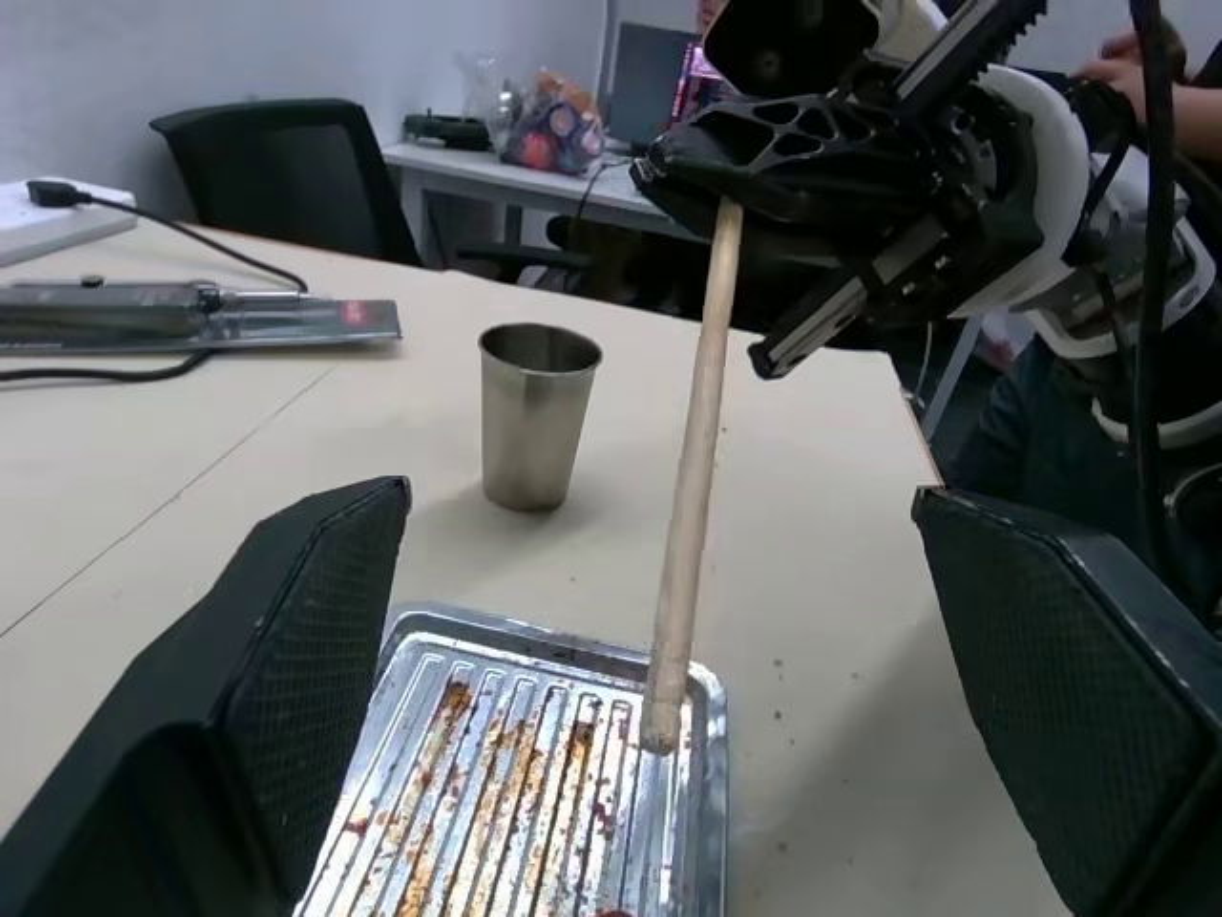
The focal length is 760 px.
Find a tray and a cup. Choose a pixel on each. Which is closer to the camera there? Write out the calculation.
Tray: pixel (503, 791), depth ≈ 25.1 cm
Cup: pixel (541, 444), depth ≈ 39.3 cm
Comparison: 25.1 < 39.3
Answer: tray
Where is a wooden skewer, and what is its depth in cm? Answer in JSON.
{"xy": [690, 516], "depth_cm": 11.7}
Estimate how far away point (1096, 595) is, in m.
0.07
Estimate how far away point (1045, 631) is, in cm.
7.3
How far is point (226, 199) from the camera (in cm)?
85.8
